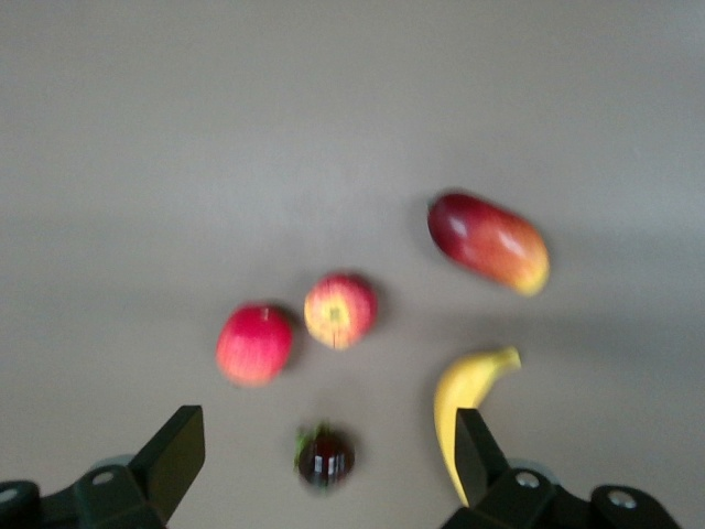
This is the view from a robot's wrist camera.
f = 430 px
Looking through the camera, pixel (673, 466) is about 41 centimeters away.
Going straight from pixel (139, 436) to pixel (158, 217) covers 27 centimeters.
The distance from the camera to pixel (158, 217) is 49 centimeters.
